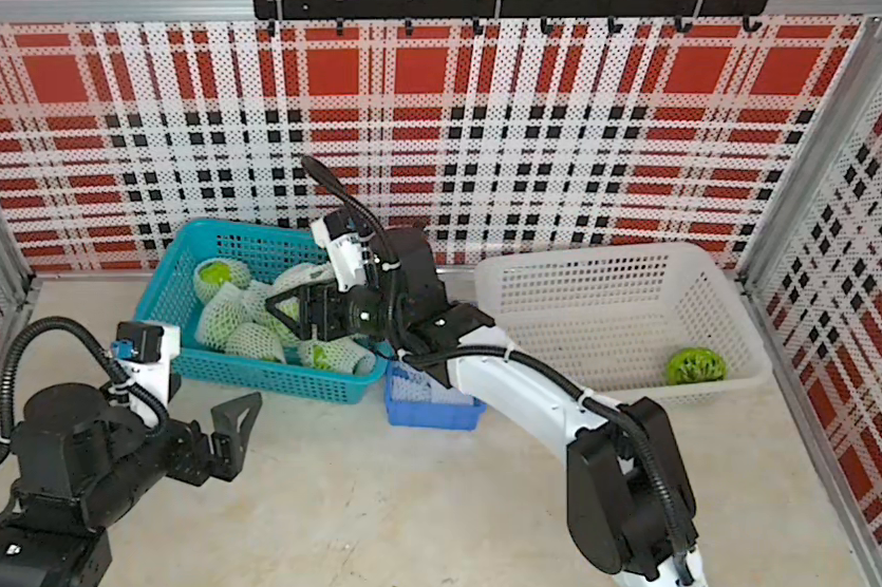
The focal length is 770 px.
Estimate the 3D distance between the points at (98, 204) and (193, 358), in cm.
31.9
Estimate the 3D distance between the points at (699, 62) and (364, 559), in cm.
76.1
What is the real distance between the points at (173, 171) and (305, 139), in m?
0.20
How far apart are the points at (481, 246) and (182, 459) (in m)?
0.75
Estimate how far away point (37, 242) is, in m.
1.23
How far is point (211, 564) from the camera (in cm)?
93.4
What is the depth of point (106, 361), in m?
0.62
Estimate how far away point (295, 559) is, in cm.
93.4
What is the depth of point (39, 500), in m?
0.56
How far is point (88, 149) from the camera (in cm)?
109.8
